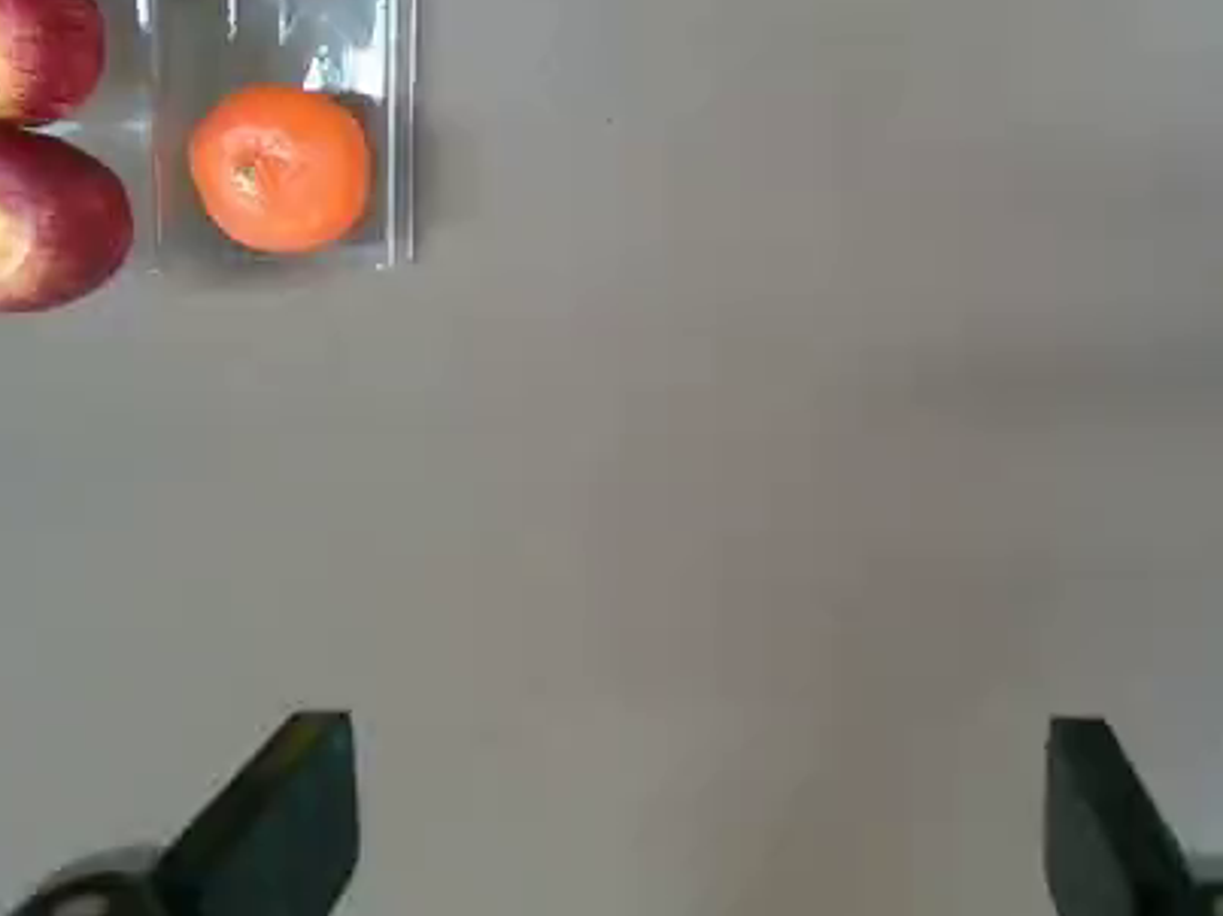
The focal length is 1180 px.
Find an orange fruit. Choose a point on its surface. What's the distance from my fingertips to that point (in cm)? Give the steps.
Where the fingertips would meet: pixel (707, 735), depth ≈ 15.6 cm
Orange fruit: pixel (283, 168), depth ≈ 49.8 cm
Forward = object depth - fingertip depth = 49.8 - 15.6 = 34.2 cm
Right of the fingertips ≈ -19.8 cm
Down from the fingertips ≈ -12.9 cm
Distance = √(forward² + right² + down²) = √(34.2² + (-19.8)² + (-12.9)²) = 41.6 cm
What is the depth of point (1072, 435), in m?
0.60
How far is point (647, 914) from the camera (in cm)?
66.0
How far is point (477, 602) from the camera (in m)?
0.62
